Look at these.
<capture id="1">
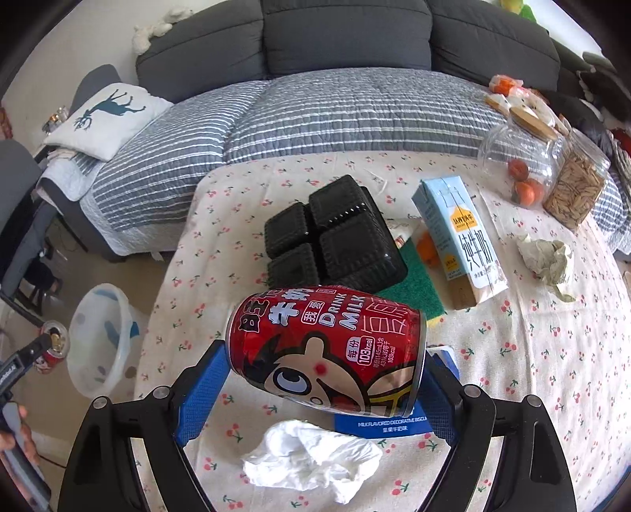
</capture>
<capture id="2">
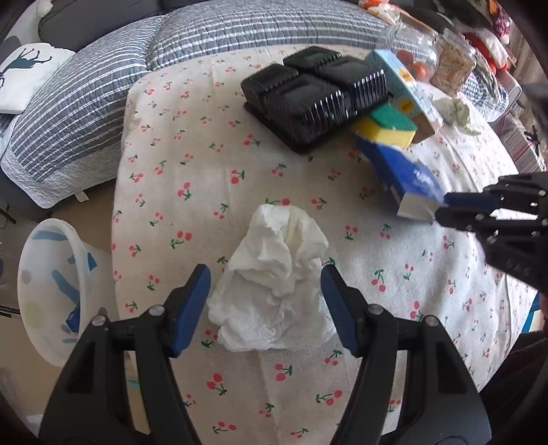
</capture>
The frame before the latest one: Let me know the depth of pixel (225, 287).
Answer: 244 mm
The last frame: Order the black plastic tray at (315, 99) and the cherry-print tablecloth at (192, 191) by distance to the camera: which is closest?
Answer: the black plastic tray
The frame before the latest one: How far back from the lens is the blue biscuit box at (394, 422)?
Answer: 145 mm
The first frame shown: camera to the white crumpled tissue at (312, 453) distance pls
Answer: 124 mm
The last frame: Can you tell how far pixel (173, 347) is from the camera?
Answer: 60 mm
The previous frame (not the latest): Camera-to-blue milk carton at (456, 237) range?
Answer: 178 mm
